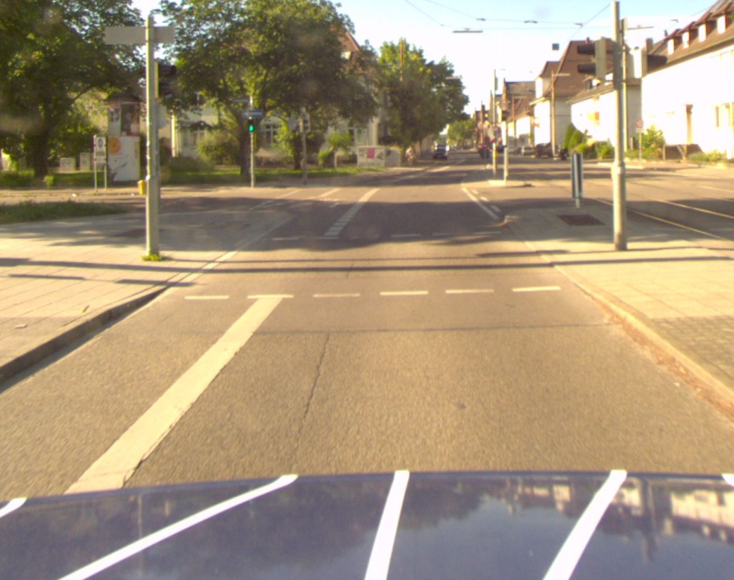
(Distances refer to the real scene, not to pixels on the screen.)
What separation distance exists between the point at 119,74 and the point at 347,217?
21.0m

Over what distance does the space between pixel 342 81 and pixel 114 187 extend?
11.0 m

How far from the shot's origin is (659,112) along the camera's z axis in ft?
159

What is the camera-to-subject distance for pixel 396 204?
1801 centimetres

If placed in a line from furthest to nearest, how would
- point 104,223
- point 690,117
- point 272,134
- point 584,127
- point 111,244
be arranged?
1. point 584,127
2. point 272,134
3. point 690,117
4. point 104,223
5. point 111,244

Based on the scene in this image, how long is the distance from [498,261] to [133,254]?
567 centimetres

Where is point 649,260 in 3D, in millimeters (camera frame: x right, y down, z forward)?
(3821, -411, 8545)

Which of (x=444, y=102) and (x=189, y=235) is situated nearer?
(x=189, y=235)

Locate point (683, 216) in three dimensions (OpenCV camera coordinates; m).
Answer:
(6.74, -1.55, 13.24)

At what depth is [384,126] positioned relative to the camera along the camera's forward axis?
2223 inches

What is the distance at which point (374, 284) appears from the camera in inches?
317

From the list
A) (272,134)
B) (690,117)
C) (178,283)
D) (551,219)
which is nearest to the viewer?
(178,283)

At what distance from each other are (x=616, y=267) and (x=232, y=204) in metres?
13.4

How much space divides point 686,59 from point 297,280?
44.0 meters

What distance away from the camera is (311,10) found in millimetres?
29723

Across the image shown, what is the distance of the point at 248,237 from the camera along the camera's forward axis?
12.4m

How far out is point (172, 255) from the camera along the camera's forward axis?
1039cm

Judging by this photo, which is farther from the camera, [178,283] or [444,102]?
[444,102]

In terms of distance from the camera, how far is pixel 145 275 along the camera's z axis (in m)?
8.99

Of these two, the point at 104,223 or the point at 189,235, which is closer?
the point at 189,235

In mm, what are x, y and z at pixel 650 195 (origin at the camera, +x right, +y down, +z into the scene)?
(8263, -2731, 18049)

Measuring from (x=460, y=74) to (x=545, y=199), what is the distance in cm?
5057

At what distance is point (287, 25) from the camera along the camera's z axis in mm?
26804
